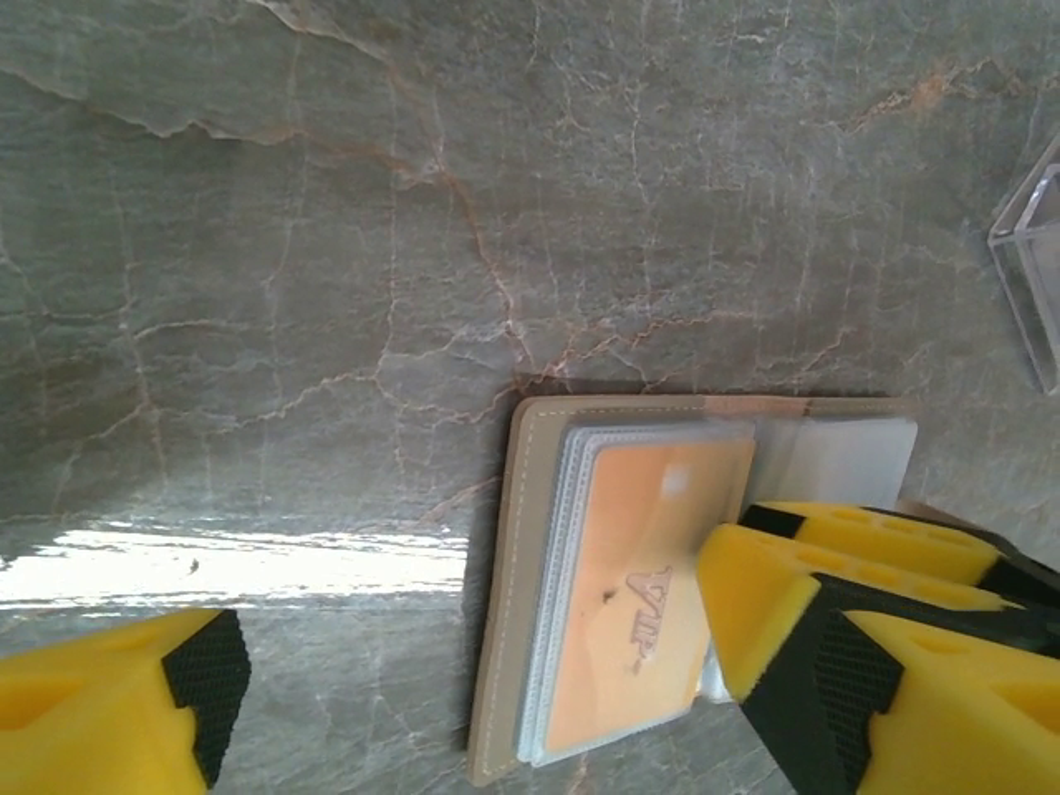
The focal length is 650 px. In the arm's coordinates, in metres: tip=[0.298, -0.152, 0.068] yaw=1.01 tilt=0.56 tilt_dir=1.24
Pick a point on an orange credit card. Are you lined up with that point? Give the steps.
Orange credit card: pixel (638, 598)
Spot straight below the gripper: (392, 487)
Error right in the picture ≈ 0.060 m
Error up in the picture ≈ -0.044 m
Picture right, in the arm's axes = (cos(yaw), sin(yaw)) = (cos(1.01), sin(1.01)) = (0.532, 0.847)
Picture up, in the arm's axes = (-sin(yaw), cos(yaw)) = (-0.847, 0.532)
Move = error right × picture right + error up × picture up = 0.060 × (0.532, 0.847) + (-0.044) × (-0.847, 0.532) = (0.069, 0.027) m
Target = tip + move = (0.298, -0.152) + (0.069, 0.027) = (0.367, -0.125) m
Distance to move = √(0.069² + 0.027²) = 0.074 m
Lined up (within 0.02 m)? 0.074 ≥ 0.02, so no
